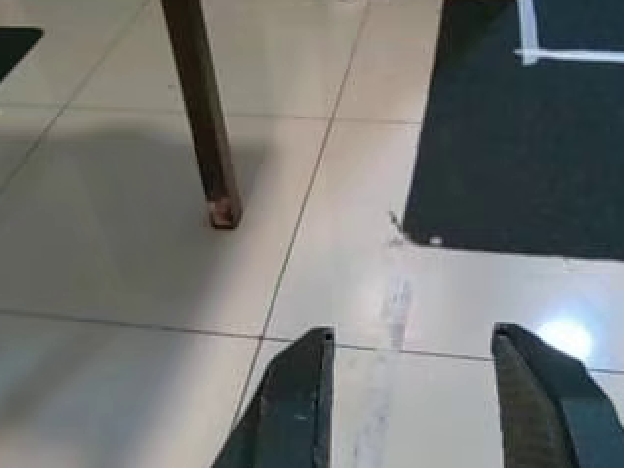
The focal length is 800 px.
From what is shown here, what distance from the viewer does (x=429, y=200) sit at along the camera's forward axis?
1.248m

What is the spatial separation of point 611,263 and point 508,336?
108.5 centimetres

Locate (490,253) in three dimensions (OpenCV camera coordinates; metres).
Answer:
(0.261, 0.029, 1.152)

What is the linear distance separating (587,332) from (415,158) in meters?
0.437

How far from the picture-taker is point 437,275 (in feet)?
3.703

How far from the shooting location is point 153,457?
94.6cm

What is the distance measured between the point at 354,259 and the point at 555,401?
108.3 cm

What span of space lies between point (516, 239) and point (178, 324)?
0.504 m

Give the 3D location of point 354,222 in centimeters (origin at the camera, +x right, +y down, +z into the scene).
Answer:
(6.6, -1.8, 122.9)

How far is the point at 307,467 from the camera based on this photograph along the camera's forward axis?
0.078 m

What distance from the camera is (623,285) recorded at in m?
1.085

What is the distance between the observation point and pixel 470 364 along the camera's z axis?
3.314ft

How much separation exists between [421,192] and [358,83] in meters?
0.342

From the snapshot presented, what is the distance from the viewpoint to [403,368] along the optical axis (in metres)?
1.014

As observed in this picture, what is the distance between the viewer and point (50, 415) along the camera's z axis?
100.5 cm

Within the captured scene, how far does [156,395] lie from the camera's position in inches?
39.89

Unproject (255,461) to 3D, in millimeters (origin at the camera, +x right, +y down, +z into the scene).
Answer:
(-6, 23, 80)
